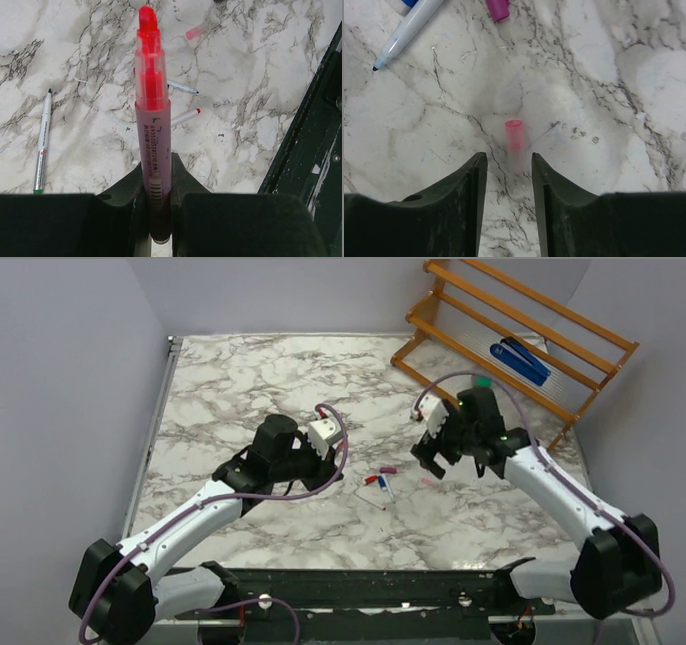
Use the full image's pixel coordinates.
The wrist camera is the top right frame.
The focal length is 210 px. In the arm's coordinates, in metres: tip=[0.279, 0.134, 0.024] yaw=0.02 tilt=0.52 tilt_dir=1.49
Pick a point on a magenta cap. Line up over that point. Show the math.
Magenta cap: at (498, 8)
Going straight down, the gripper lands at: (507, 149)
Offset right in the picture ≈ -0.003 m
Offset up in the picture ≈ 0.094 m
Picture right, in the arm's axes = (cos(yaw), sin(yaw)) = (cos(0.02), sin(0.02)) = (1.000, 0.020)
Picture up, in the arm's axes = (-sin(yaw), cos(yaw)) = (-0.020, 1.000)
Move = offset right × picture right + offset up × picture up = -0.003 × (1.000, 0.020) + 0.094 × (-0.020, 1.000) = (-0.005, 0.094) m
Target = tip + move = (0.279, 0.134) + (-0.005, 0.094) = (0.274, 0.228) m
Length of the move = √((-0.005)² + 0.094²) = 0.094 m
Lined up before moving (within 0.02 m)? 0.094 ≥ 0.02, so no
